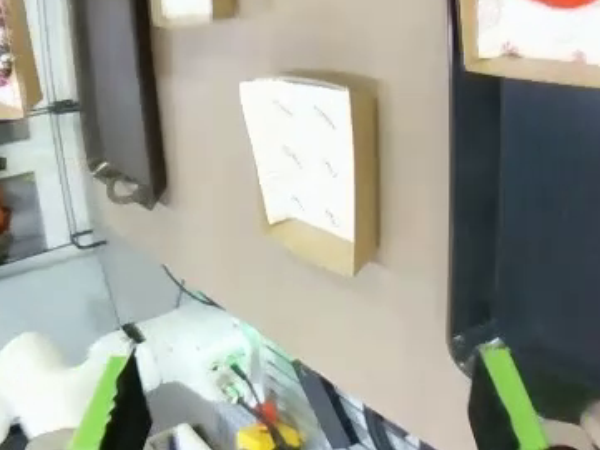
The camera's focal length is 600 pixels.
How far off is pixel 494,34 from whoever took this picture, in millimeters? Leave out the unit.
301
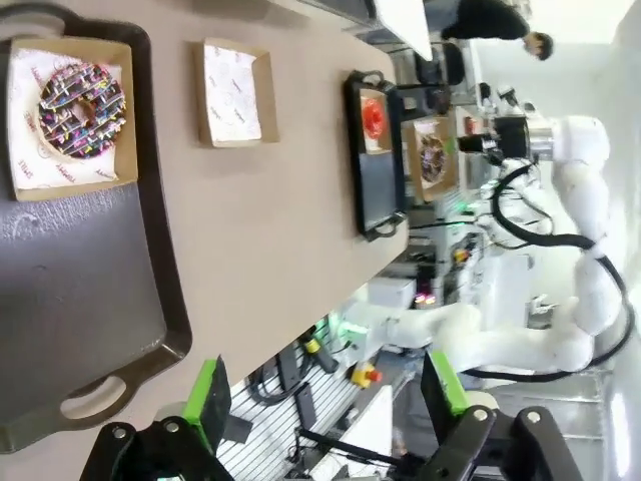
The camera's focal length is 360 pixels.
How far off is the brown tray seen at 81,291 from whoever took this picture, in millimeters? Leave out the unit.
310
